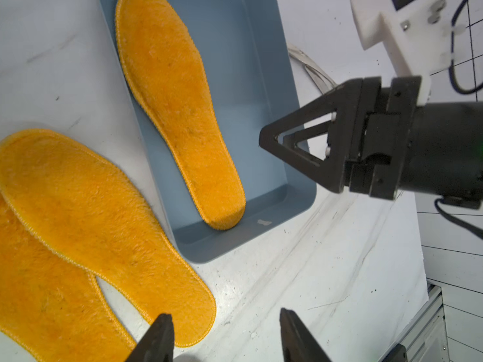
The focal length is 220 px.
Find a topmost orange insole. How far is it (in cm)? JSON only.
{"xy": [159, 56], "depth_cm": 20.8}
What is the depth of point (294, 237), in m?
0.309
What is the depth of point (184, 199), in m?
0.233
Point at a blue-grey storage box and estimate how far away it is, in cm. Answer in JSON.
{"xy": [235, 29], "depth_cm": 26.1}
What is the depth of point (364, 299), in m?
0.390
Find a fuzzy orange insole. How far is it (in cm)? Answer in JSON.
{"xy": [38, 297], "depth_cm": 17.3}
